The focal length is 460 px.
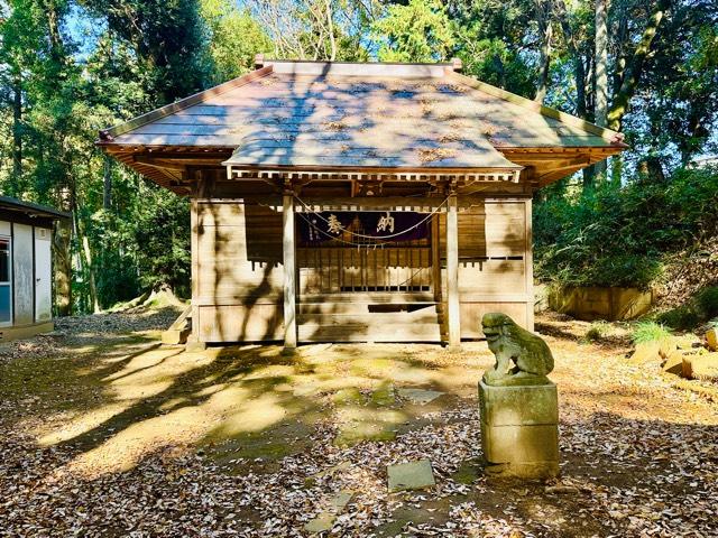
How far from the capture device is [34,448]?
180 inches

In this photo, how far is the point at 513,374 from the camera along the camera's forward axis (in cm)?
344

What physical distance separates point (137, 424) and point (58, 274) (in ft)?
50.0

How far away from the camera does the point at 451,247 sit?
791cm

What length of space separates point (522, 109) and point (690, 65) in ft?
37.2

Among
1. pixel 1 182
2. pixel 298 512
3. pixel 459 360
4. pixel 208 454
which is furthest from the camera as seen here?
pixel 1 182

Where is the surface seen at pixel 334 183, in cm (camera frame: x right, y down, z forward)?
(-45, -160, 861)

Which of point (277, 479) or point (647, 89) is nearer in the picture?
point (277, 479)

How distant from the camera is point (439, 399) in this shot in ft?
18.1

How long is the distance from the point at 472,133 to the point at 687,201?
580 centimetres

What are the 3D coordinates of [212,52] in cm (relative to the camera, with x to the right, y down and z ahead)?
(-652, -967, 2052)

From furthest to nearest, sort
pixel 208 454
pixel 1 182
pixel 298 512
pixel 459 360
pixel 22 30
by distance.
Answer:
pixel 1 182 → pixel 22 30 → pixel 459 360 → pixel 208 454 → pixel 298 512

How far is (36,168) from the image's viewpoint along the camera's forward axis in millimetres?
18781

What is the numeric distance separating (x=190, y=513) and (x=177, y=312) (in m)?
13.4

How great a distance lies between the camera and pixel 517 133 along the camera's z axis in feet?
27.5

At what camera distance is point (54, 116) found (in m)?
16.4

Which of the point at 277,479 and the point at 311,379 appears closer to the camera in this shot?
the point at 277,479

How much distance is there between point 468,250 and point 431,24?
50.3 ft

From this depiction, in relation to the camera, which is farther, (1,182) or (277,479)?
(1,182)

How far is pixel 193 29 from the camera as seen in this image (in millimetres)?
17219

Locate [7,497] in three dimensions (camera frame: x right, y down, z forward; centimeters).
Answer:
(-279, 181, 365)

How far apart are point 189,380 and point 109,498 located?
3.25m

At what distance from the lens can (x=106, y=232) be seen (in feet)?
61.9
